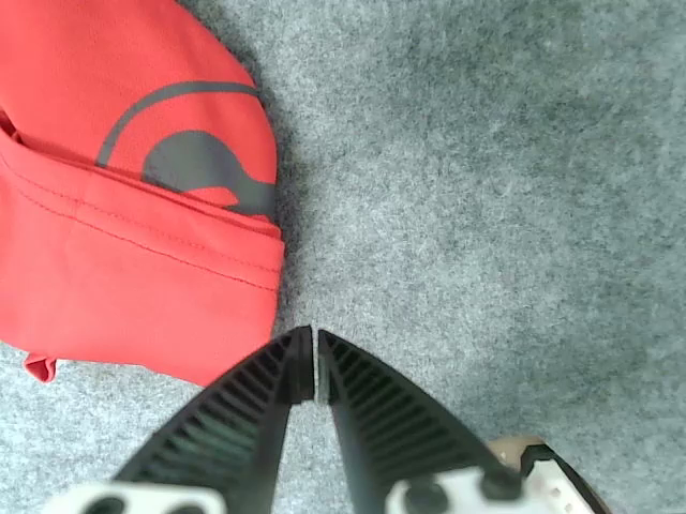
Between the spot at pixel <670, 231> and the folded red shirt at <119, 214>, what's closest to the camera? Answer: It looks like the folded red shirt at <119, 214> is nearer.
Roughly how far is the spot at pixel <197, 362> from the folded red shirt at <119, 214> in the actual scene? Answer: My estimate is 64 mm.
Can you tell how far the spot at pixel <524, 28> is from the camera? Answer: Looks like 196 mm.
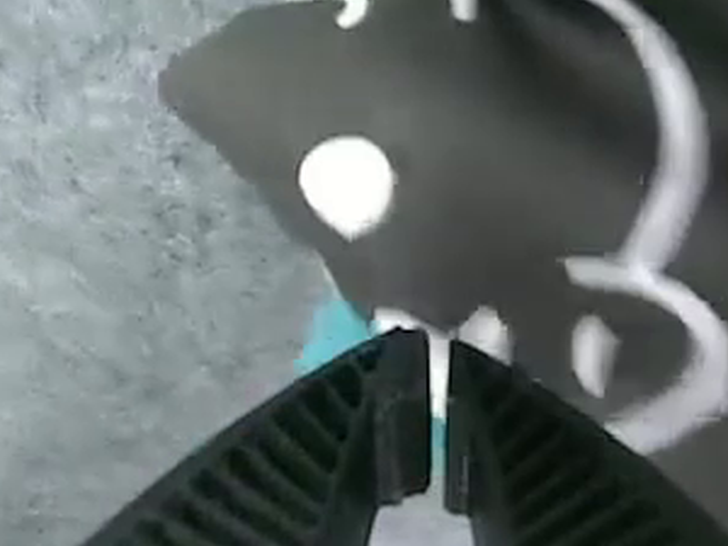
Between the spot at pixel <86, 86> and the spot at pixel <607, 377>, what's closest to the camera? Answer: It looks like the spot at pixel <607, 377> is nearer.
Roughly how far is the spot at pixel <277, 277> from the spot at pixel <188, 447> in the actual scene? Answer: My estimate is 47 mm.
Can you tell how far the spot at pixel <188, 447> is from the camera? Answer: Looks like 233 mm.
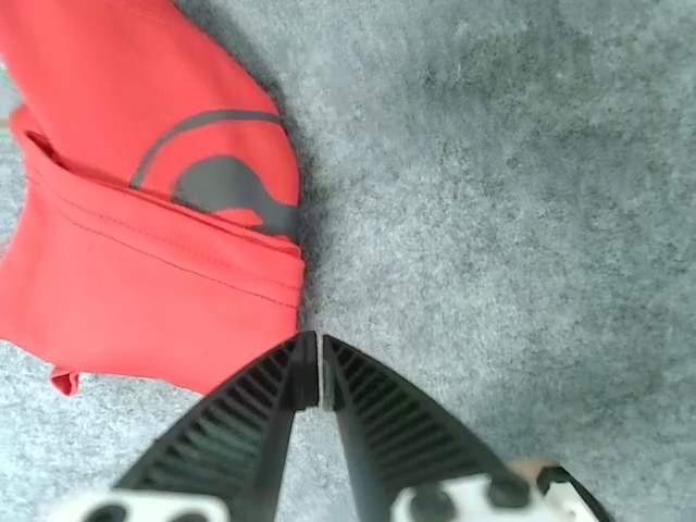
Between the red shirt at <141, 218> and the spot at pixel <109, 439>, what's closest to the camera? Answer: It looks like the red shirt at <141, 218> is nearer.
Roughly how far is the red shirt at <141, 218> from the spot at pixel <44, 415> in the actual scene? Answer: My estimate is 158 mm.
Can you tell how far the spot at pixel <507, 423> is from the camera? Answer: Looks like 244 mm.
